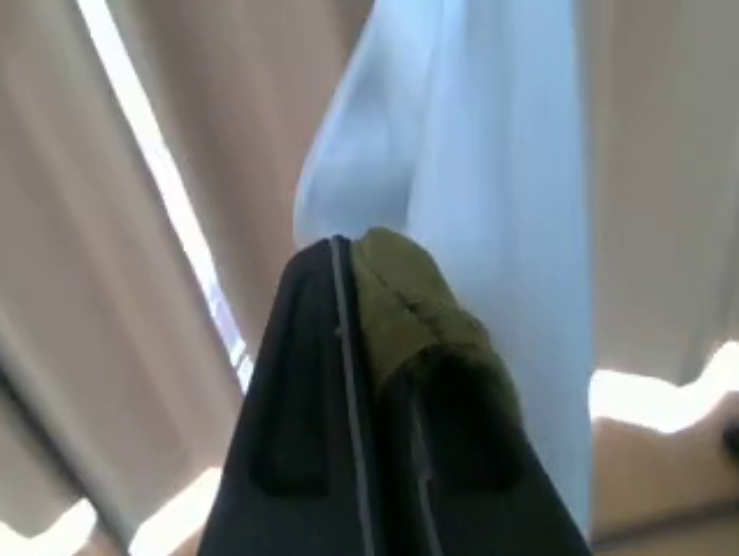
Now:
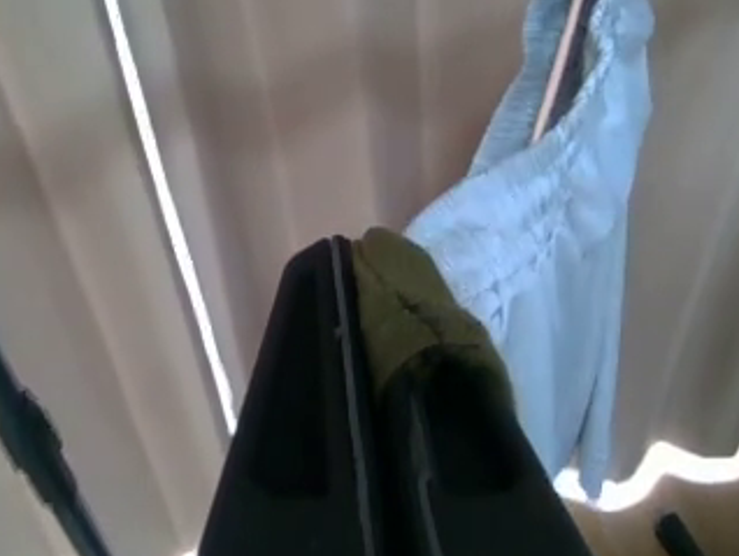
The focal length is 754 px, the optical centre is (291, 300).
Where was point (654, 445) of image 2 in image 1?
[719, 346]
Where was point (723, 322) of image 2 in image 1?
out of view
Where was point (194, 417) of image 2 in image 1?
[174, 305]
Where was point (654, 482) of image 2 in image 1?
[716, 401]
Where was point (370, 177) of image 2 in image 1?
out of view
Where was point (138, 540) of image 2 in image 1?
[140, 459]
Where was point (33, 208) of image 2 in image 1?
out of view
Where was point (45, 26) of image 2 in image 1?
out of view
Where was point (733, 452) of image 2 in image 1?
out of view
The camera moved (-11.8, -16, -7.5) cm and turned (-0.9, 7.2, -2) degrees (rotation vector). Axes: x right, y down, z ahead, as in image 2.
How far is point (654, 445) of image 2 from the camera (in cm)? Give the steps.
In image 1: (719, 346)
Lens distortion: small
With the camera's turn undone = (719, 346) rotated by (0.9, -7.2, 2) degrees = (600, 344)
Shift in y = 344 - 445 = -101 px
Pixels from centre = 344 - 300 = 44 px
Depth = (focal length * move down - pixels from centre * move ahead) / shift = (754 * (-16) - 44 * (-7.5)) / (-101) = (-12064 - (-330)) / (-101) = -11734 / (-101) = 116.2 cm
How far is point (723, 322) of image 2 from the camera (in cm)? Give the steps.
In image 1: out of view, so can't triangulate
Depth: about 97.7 cm
